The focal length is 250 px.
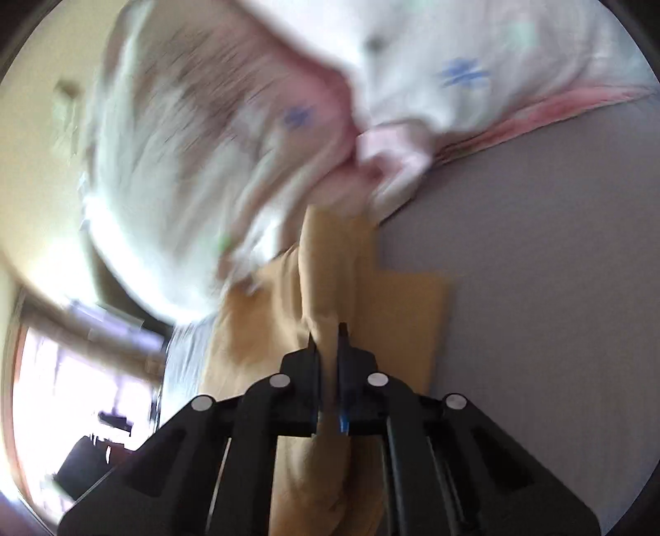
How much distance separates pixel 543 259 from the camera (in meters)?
0.106

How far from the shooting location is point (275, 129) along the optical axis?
0.179 metres

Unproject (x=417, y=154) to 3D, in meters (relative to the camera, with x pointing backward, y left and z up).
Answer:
(-0.166, -0.065, 0.087)

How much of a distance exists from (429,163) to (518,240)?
0.287ft

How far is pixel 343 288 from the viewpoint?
0.462 ft

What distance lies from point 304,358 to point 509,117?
21.0cm

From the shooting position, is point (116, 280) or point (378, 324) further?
point (116, 280)

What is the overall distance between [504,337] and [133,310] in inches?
42.20

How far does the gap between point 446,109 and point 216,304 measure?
1.170ft

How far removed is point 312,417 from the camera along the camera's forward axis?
0.070m

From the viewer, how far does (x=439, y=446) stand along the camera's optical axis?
62mm

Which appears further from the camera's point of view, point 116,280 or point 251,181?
point 116,280

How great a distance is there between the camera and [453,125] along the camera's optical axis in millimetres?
142

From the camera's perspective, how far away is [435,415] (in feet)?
0.222

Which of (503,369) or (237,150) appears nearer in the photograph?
(503,369)

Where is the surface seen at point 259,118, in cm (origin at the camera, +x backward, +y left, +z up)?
(-17.2, 5.6, 12.3)

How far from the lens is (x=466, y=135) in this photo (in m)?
0.151
